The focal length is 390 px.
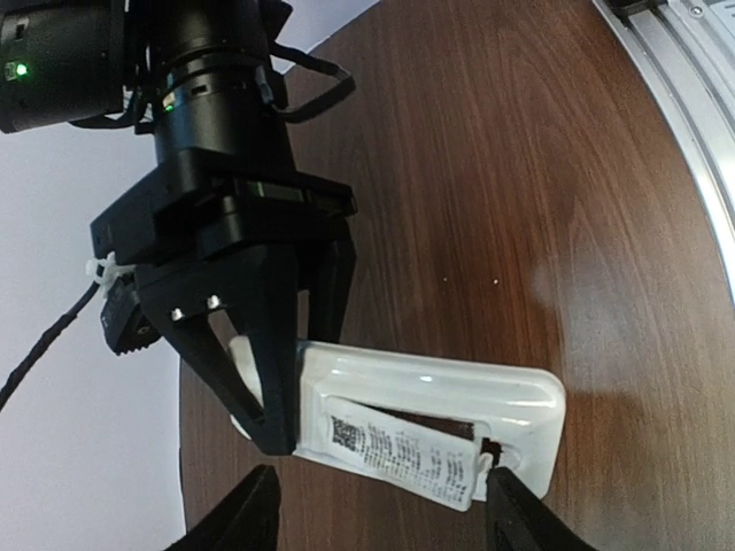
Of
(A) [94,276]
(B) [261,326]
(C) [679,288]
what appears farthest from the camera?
(C) [679,288]

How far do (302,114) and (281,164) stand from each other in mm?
23

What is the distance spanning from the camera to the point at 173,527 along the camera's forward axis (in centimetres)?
52.4

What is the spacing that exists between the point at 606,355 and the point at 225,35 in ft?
0.850

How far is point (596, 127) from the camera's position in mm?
235

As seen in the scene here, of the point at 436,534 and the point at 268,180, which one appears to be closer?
the point at 268,180

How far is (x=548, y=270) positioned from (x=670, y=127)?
0.138 meters

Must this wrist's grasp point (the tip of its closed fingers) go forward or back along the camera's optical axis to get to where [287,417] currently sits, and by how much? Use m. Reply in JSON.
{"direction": "forward", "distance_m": 0.034}

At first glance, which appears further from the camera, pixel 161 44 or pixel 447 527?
pixel 447 527

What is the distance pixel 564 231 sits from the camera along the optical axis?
0.790 ft

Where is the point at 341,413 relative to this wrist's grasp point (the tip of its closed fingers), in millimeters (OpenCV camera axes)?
(-13, -10, 32)

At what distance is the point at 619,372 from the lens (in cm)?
20.0

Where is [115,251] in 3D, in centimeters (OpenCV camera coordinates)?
(-8.6, -1.2, 10.7)

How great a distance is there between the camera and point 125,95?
4.97 inches

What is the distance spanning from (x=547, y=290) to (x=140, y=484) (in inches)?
26.17

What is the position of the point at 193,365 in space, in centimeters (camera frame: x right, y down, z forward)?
(-6.9, 2.9, 13.2)

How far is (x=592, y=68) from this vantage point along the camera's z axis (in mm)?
242

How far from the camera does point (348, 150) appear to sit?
15.94 inches

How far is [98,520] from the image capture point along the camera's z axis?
0.432m

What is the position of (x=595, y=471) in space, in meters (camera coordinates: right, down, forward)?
(0.134, 0.113, 0.194)

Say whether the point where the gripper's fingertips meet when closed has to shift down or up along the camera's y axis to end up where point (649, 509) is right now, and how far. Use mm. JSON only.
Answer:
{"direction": "down", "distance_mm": 79}

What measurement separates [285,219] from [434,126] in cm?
26.0

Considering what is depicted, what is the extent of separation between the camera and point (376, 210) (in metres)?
0.358

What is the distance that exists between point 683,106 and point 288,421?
0.306 m

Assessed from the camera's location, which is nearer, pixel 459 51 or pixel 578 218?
pixel 578 218

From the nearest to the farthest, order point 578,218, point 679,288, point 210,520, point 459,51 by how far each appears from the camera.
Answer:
point 210,520 → point 679,288 → point 578,218 → point 459,51

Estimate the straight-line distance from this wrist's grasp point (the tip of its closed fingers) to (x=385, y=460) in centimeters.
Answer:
2.7
